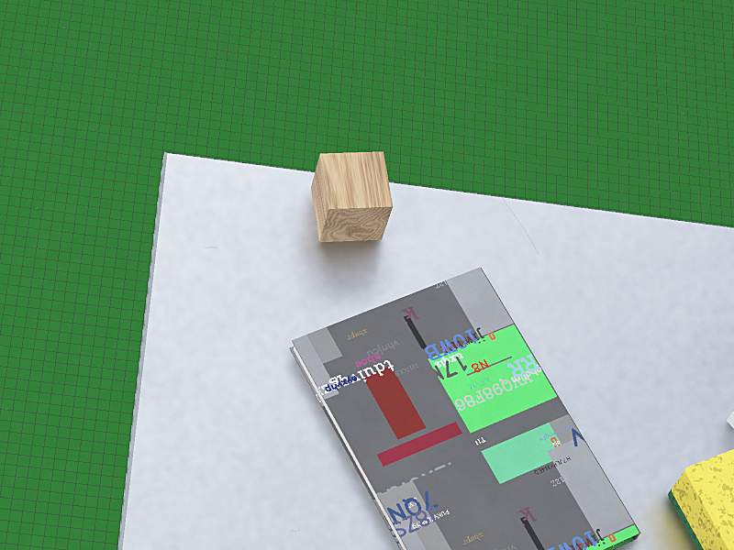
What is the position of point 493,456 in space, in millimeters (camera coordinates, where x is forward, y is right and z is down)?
(1247, 74, 106)

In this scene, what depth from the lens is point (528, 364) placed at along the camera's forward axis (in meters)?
1.282

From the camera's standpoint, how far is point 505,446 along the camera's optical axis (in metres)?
1.251

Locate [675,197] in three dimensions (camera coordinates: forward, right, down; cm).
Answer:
(251.8, 36.5, -9.2)

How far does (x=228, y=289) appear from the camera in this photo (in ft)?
4.216

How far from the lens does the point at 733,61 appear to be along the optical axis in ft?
8.645

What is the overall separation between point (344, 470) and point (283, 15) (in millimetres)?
1386

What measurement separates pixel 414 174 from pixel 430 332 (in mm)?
1200

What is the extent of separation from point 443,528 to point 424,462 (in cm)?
4.2

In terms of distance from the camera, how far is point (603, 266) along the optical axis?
1.338 m

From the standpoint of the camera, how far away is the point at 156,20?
251.9cm

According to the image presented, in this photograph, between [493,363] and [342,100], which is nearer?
[493,363]

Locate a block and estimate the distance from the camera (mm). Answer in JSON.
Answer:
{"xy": [351, 196], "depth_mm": 1285}

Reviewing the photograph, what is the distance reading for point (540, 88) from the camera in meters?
2.565

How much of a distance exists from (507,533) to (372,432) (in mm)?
98

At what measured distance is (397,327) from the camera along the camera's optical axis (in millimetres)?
1279

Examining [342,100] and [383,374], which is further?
[342,100]
